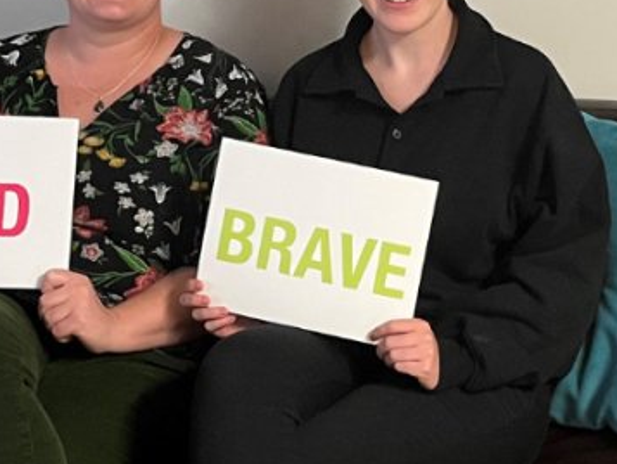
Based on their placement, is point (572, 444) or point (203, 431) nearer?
point (203, 431)

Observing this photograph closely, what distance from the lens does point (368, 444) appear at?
1582mm

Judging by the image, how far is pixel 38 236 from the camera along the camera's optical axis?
173 cm

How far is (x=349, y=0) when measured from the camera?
227 cm

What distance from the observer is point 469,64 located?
1.79 metres

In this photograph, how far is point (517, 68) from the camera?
1.79 m

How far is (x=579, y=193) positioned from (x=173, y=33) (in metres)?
0.65

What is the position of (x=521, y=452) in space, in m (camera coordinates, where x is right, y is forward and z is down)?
(0.27, 1.71, 0.28)

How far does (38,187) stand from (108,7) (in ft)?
0.99

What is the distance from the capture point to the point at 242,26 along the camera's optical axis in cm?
231

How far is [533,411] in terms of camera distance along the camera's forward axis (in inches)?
68.6

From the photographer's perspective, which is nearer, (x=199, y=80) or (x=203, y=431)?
(x=203, y=431)

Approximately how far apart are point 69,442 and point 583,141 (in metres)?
0.78

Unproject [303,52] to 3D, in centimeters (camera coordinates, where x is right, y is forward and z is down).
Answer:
(-1, 231, -31)

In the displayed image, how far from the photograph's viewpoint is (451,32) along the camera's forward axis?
184 centimetres

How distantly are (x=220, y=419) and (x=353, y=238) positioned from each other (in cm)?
30

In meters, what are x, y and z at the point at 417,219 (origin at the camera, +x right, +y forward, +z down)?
(0.14, 1.67, -0.02)

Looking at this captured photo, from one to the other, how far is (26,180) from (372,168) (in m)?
0.46

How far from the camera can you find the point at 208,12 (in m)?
2.31

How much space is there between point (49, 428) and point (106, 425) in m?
0.14
